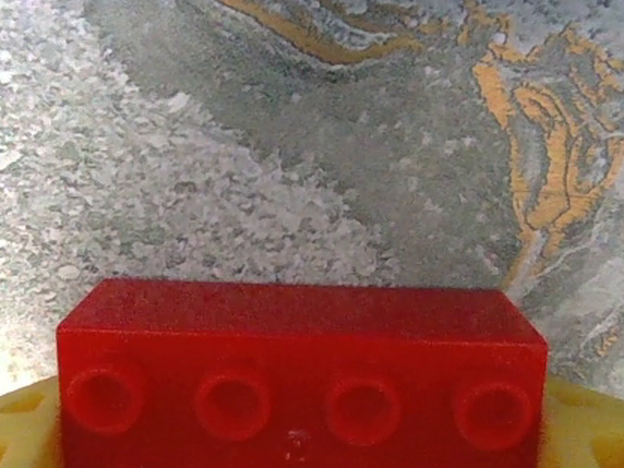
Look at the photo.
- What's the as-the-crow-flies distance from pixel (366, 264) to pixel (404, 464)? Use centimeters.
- roughly 2.9 centimeters
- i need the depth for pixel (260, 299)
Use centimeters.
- roughly 8.8 centimeters
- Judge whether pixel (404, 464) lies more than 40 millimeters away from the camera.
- yes
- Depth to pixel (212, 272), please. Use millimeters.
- roughly 94 millimeters
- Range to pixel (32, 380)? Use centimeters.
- roughly 9.9 centimeters
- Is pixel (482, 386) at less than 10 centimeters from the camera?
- yes
